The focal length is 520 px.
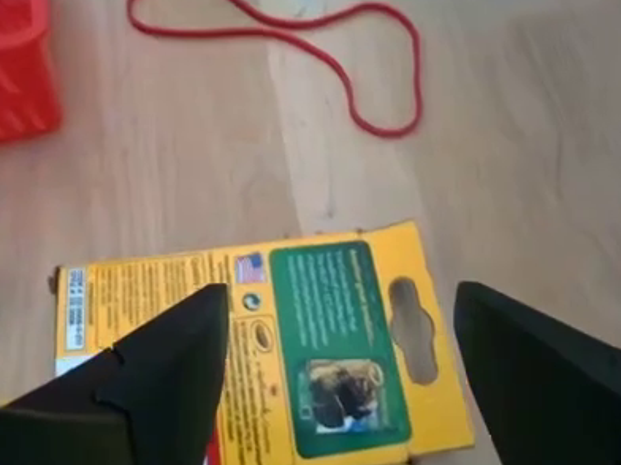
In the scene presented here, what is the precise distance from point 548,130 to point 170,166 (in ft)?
0.511

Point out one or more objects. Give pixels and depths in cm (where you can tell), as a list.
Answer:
- wooden table (542, 135): 21.4 cm
- yellow packet (263, 348): 15.7 cm
- red rubber band (304, 32)

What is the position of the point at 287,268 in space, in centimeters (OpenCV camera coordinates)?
(-0.8, 1.2, 16.9)

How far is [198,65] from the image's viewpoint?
0.215m

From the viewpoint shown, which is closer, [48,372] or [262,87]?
[48,372]

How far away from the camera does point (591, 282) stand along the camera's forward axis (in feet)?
0.620

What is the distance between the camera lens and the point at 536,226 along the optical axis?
0.196 metres

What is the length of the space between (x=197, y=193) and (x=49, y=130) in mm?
63

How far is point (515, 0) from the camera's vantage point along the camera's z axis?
246 mm

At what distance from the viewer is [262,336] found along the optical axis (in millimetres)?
159

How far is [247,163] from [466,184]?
0.281ft

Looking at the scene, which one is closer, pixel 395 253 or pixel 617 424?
pixel 617 424

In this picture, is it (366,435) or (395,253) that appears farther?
(395,253)

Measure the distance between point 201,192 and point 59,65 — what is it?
0.088 m

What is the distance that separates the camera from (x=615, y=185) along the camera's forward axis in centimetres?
20.7

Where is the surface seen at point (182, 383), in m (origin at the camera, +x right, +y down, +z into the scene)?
(-0.019, 0.022, 0.075)

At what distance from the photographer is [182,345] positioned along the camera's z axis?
0.075m

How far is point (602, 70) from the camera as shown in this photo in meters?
0.232
